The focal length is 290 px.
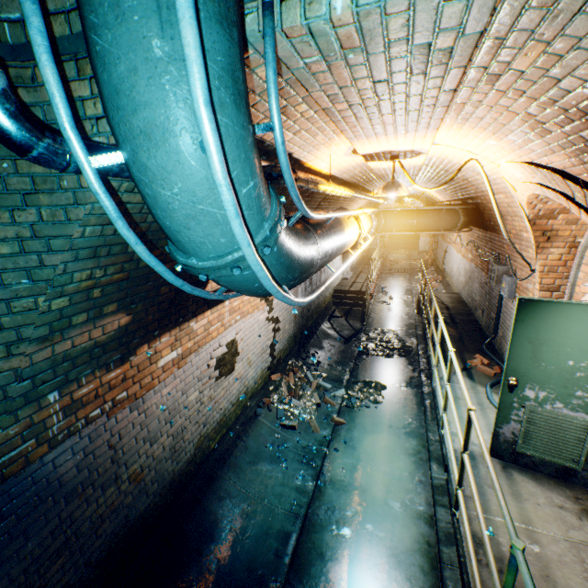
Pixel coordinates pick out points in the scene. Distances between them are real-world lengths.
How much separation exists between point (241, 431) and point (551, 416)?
4.25 meters

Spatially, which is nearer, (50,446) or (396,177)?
(50,446)

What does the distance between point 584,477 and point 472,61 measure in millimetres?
4353

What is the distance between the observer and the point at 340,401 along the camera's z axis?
6312mm

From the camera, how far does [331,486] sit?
4512mm

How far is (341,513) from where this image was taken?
411 centimetres

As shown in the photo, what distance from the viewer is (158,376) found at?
324 centimetres

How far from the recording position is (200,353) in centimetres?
394

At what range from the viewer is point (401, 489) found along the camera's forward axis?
4434 millimetres

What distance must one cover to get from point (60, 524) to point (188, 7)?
3457 millimetres

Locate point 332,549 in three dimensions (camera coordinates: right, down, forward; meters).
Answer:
(0.48, 3.20, 3.67)

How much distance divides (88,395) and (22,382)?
1.84 feet

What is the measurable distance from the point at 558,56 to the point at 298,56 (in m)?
1.23

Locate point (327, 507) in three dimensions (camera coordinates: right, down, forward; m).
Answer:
(0.48, 3.05, 4.20)

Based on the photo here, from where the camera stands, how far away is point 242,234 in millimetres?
964

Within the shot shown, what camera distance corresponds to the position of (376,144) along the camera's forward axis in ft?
10.3

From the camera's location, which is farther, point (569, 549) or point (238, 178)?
point (569, 549)

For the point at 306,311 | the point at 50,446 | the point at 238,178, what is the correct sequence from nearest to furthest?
the point at 238,178 < the point at 50,446 < the point at 306,311

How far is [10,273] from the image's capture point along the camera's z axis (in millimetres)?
1835

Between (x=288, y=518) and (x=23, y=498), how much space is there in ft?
9.92

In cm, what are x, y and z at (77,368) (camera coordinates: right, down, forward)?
(-173, 60, 236)

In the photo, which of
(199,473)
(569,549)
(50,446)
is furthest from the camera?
(199,473)

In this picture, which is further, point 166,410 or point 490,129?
point 166,410
